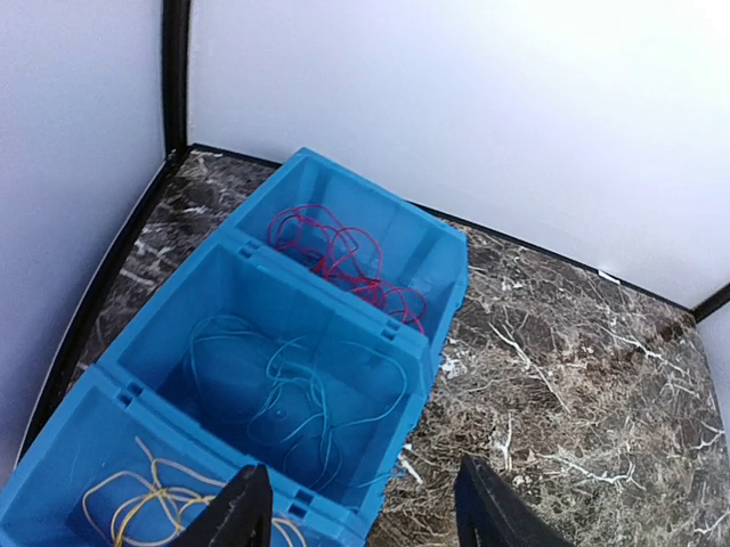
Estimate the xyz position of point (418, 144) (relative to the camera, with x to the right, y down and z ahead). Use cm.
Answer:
(8.8, -18.5, 52.8)

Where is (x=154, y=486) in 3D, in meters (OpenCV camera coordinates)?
(-0.177, 0.186, 0.279)

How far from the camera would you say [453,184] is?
57.7 cm

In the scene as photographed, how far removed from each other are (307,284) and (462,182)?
0.36 m

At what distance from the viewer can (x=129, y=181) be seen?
45.5 centimetres

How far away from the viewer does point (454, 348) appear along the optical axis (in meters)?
0.46

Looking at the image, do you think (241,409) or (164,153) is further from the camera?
(164,153)

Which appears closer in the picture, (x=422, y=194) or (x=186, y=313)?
(x=186, y=313)

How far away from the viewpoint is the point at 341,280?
0.46 meters

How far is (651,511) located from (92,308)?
0.81 m

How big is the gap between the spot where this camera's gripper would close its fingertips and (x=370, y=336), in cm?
22.0

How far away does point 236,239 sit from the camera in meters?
0.32

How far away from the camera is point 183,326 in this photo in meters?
0.33

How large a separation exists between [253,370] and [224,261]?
0.12 m

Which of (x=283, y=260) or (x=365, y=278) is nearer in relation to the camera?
(x=283, y=260)

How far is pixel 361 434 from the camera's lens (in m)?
0.36

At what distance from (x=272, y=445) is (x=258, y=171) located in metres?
0.37

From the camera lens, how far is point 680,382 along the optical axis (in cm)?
55.0

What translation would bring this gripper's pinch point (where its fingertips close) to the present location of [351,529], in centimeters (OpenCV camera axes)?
(-0.5, 11.7, 13.3)

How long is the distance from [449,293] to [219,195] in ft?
1.04

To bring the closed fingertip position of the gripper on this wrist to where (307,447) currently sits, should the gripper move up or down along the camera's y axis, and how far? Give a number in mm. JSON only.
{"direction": "down", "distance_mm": 109}

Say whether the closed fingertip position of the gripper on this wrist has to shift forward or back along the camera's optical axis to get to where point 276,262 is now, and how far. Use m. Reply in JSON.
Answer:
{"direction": "forward", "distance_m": 0.226}

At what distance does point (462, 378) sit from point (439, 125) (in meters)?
0.33

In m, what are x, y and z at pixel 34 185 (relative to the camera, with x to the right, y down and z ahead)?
(-0.285, -0.080, 0.261)

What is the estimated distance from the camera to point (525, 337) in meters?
0.50
